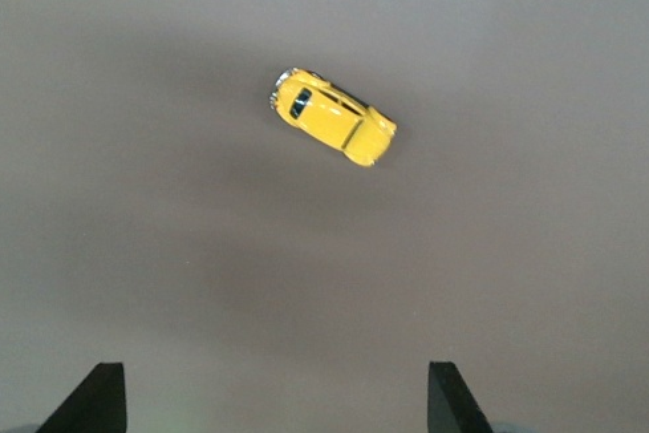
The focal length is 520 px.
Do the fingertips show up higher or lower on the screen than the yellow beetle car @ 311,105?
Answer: lower
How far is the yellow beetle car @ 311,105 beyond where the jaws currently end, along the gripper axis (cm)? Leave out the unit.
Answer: 26.1
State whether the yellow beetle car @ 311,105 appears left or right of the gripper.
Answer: right
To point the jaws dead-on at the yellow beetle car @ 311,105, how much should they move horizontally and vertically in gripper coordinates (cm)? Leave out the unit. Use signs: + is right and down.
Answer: [1.0, -9.8]
